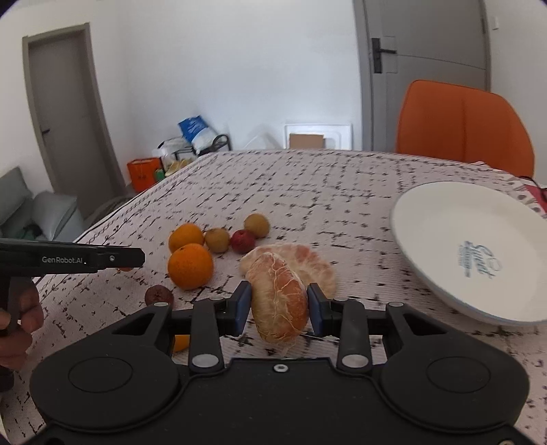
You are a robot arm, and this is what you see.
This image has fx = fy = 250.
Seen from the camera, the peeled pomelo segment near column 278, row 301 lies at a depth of 0.12 metres.
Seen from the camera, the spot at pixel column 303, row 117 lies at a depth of 1.64 metres.
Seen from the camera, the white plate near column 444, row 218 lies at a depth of 0.24 metres.
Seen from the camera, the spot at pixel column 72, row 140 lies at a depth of 1.79 metres.
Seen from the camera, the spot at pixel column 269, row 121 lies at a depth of 1.74 metres.
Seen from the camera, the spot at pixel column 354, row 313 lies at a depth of 0.08 metres.
